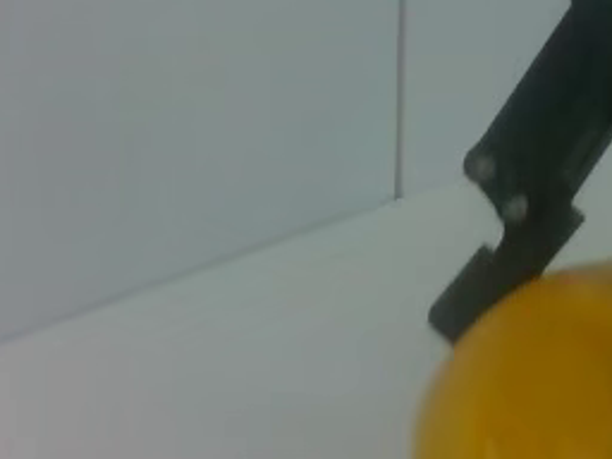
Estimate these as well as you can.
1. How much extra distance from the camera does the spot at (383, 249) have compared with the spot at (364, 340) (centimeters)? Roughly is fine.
Roughly 9 centimetres farther from the camera.
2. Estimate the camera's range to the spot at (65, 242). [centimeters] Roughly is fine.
I'd estimate 53 centimetres.
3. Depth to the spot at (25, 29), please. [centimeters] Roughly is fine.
It's roughly 49 centimetres from the lens.
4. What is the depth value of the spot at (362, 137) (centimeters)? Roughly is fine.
Somewhere near 63 centimetres.
